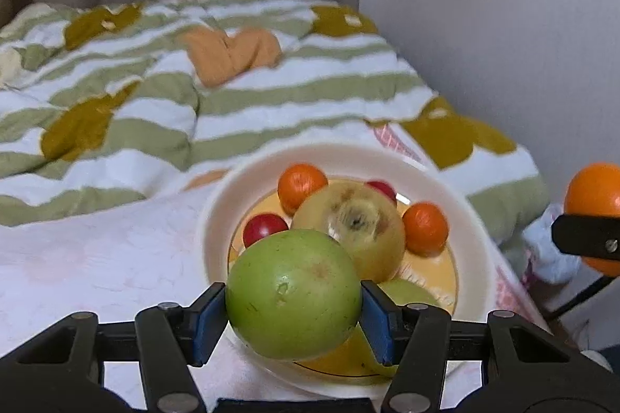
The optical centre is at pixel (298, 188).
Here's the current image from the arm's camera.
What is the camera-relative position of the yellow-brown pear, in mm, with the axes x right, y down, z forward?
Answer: (34, 17, 218)
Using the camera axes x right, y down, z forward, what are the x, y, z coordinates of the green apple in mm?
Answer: (-1, 31, 120)
